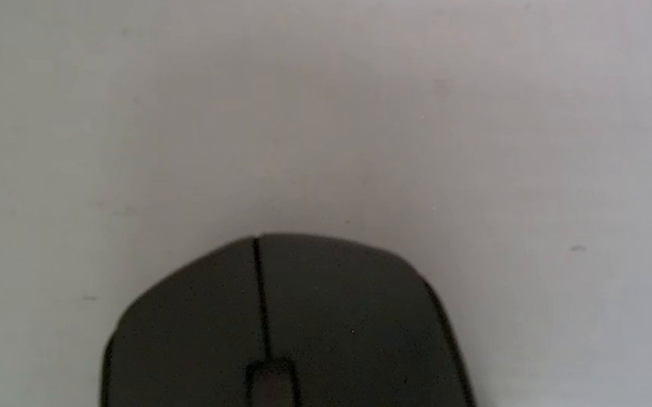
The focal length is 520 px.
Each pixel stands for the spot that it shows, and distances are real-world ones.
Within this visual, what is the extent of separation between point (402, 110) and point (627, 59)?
0.121 feet

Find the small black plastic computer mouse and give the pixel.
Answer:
(195, 397)

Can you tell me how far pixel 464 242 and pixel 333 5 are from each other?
4.3cm

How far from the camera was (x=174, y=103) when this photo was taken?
0.283 ft

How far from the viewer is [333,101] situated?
0.086 metres

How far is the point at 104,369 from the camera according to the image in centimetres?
7.7

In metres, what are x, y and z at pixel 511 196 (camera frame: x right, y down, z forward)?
(0.031, -0.001, 0.089)

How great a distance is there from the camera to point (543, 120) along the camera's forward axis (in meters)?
0.087

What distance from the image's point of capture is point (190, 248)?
0.090m

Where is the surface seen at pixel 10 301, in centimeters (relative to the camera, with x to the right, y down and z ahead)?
(-5.6, 1.6, 9.1)

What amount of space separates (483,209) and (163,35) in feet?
0.196

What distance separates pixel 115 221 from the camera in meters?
0.089

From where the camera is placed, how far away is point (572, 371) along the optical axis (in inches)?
3.68

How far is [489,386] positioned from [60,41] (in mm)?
92

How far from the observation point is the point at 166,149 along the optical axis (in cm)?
8.7
